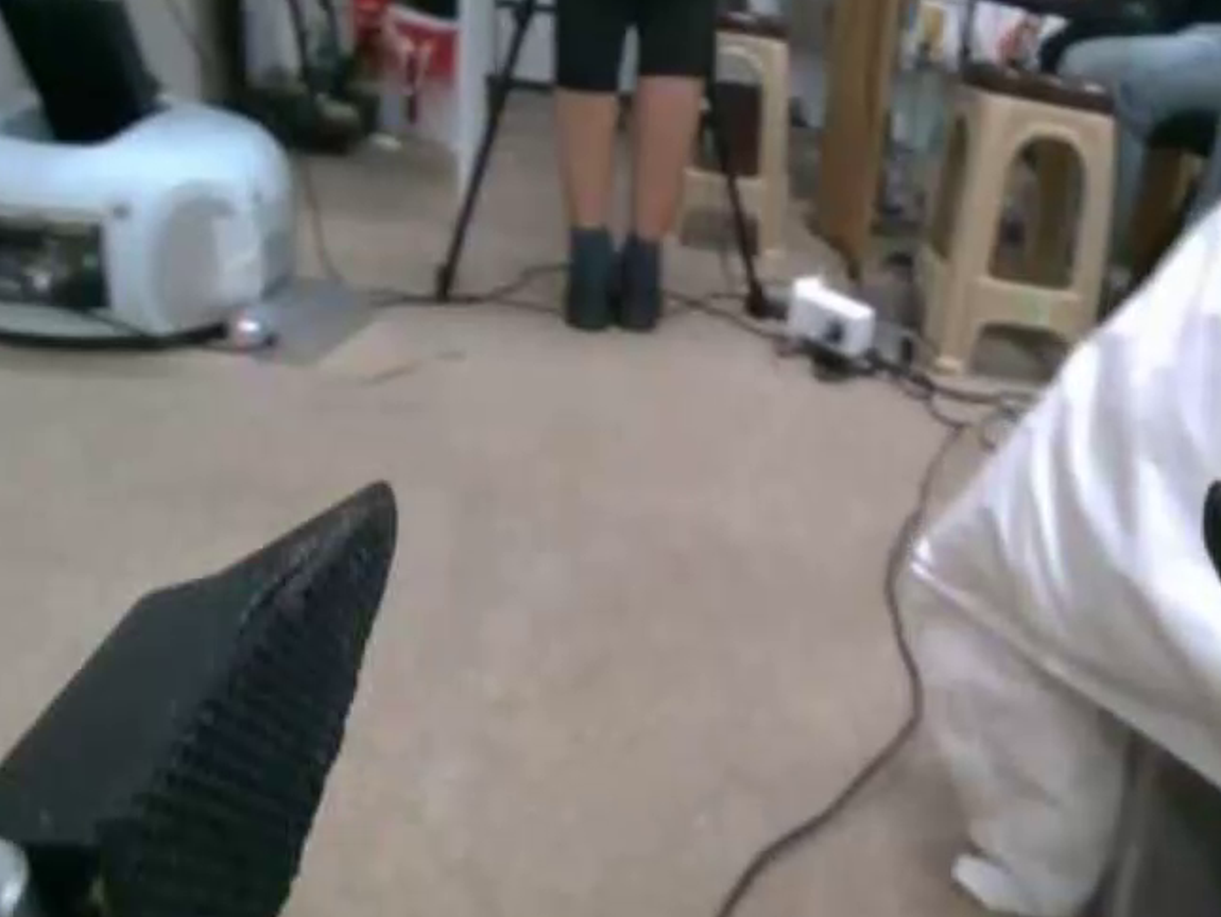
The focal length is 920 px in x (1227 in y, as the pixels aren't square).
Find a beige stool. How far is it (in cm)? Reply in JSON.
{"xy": [972, 288], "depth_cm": 180.9}
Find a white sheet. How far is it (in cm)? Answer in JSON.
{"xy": [1066, 604], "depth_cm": 66.0}
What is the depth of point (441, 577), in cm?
105.5
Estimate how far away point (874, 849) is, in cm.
81.8
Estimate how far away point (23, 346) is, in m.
1.369
